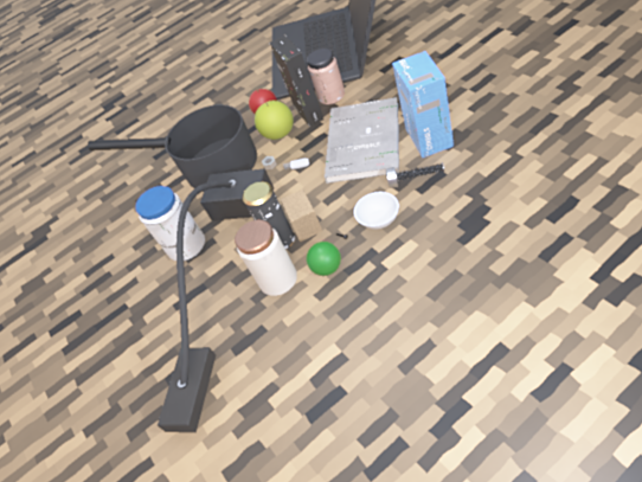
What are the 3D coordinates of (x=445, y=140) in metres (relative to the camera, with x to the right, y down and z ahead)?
(0.239, -0.192, 1.096)

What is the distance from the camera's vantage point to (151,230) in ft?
3.437

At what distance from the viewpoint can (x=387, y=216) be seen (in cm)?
104.0

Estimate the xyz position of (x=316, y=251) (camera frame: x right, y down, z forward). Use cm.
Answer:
(-0.7, 1.8, 96.0)

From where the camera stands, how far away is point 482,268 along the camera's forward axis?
3.020 feet

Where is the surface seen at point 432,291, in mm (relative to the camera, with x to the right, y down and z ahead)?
(179, 81, 918)

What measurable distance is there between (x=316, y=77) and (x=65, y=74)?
0.905m

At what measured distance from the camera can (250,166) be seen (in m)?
1.223

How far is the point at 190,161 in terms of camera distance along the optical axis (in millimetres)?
1153

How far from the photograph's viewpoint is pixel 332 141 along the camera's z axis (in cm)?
119.4

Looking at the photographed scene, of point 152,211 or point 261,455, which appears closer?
point 261,455

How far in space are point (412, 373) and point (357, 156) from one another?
18.71 inches

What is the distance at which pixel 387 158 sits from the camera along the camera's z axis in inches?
44.00

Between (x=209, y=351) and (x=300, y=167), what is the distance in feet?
1.437

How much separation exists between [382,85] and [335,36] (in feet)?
0.818

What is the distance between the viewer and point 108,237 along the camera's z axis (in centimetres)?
121.7

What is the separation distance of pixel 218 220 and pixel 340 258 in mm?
307

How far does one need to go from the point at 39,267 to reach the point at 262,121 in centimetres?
55.1

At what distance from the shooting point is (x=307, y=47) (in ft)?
4.760
